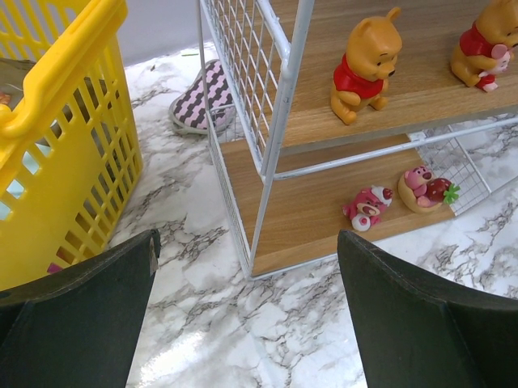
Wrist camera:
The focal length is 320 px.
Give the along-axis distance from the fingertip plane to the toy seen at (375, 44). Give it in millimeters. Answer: 62 millimeters
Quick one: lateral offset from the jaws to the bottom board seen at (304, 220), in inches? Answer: 2.5 inches right
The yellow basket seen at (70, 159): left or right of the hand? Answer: left
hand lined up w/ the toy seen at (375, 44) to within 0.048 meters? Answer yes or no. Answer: no
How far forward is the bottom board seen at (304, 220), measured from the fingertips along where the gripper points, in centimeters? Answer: 15.8 centimeters
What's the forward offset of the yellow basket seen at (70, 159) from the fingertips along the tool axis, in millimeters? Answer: 100 millimeters
